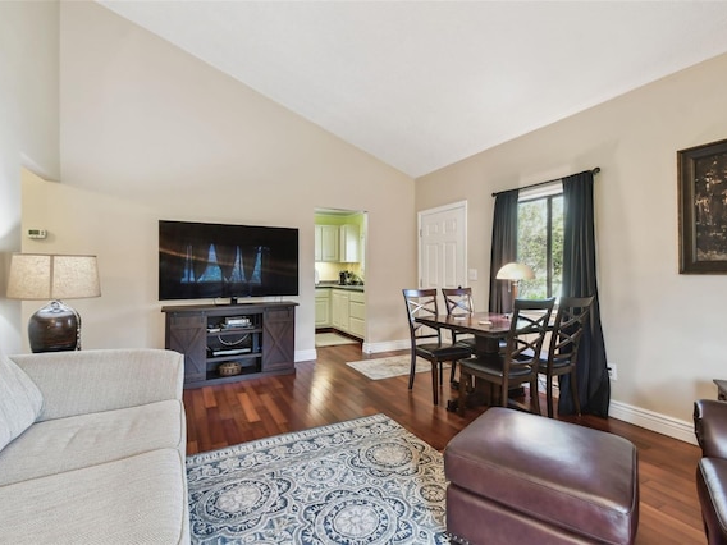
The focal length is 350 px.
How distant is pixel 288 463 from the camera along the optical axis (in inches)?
83.0

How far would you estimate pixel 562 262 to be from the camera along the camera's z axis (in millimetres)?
3126

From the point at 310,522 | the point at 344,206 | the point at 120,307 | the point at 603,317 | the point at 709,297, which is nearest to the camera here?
the point at 310,522

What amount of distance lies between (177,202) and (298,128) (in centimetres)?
170

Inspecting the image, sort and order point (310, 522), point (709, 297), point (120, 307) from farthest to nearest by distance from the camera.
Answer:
point (120, 307) > point (709, 297) > point (310, 522)

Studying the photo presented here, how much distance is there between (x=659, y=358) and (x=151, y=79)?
17.1ft

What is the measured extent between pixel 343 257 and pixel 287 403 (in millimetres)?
4042

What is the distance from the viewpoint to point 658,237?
250 cm

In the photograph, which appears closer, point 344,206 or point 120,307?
point 120,307

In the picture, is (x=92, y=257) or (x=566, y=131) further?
(x=566, y=131)

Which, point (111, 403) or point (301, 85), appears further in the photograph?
point (301, 85)

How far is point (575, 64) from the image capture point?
2568 mm

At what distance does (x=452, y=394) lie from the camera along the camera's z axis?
10.7ft

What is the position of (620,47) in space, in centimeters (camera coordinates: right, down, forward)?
(175, -153, 235)

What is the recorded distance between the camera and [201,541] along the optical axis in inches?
59.5

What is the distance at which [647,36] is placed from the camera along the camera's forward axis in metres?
2.22

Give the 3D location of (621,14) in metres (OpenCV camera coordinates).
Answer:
(1.59, -1.59, 2.13)

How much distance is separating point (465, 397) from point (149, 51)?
455cm

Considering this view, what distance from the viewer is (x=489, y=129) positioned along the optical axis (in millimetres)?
3658

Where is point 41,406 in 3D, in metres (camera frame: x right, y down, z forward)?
(-1.48, 0.62, 1.68)

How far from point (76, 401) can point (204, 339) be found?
187cm

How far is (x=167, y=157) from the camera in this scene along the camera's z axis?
151 inches

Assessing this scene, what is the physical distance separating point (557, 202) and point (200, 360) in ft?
12.6
